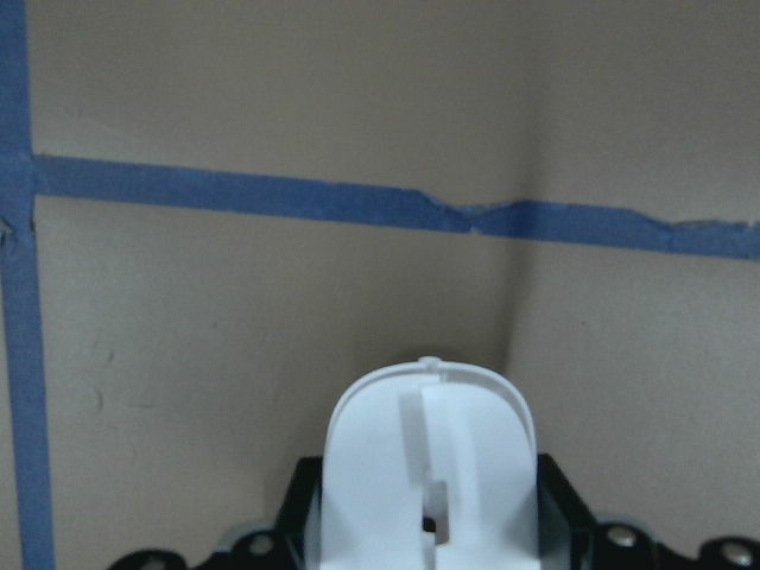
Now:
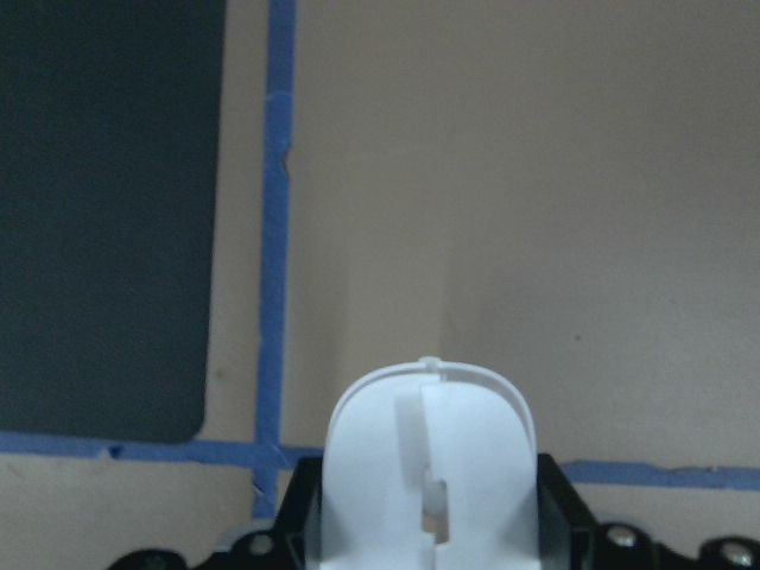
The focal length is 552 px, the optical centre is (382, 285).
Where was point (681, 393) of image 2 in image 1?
[702, 96]
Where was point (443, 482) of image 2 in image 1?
moved
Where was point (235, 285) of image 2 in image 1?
out of view
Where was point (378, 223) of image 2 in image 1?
out of view
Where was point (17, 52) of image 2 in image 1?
out of view
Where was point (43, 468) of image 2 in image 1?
out of view
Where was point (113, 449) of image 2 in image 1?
out of view
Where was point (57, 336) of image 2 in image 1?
out of view
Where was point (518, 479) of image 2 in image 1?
moved
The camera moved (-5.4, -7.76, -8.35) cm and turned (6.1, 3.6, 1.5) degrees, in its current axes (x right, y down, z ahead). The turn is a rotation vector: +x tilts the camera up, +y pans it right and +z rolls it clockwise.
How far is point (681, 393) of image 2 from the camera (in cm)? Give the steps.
Same point in image 1: (702, 96)
Lens distortion: small
With the camera's turn undone = (702, 96) rotated by (-6.1, -3.6, -1.5) degrees = (645, 157)
Disparity in y = 157 - 393 = -236 px
Pixels from centre = 157 - 285 = -128 px
Depth = (focal length × move down - pixels from centre × move ahead) / disparity = (552 × (-7.76) - (-128) × (-8.35)) / (-236) = (-4283.52 - 1068.8) / (-236) = -5352.32 / (-236) = 22.7 cm
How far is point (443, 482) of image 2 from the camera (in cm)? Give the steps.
Same point in image 1: it moved, so can't triangulate
Depth by eye ≈ 13.8 cm
